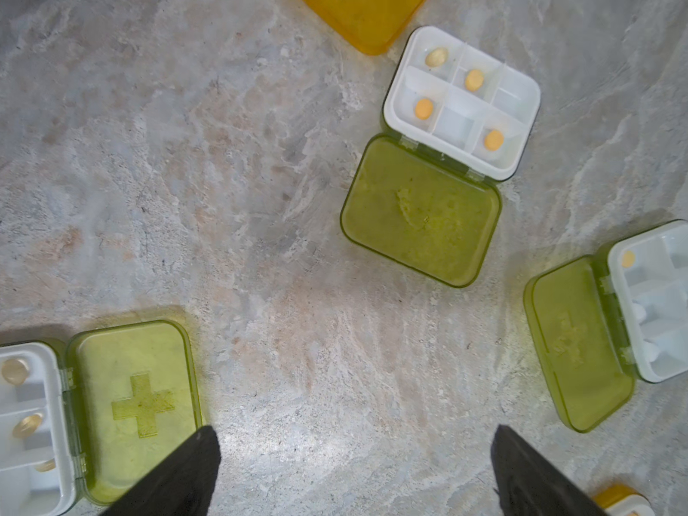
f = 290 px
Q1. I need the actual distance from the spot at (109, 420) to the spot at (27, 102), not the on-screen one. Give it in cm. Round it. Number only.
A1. 19

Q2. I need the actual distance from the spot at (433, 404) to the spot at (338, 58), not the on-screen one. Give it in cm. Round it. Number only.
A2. 23

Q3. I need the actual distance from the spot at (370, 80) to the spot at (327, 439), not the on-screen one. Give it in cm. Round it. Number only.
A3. 23

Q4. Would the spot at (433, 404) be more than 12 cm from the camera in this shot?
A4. yes

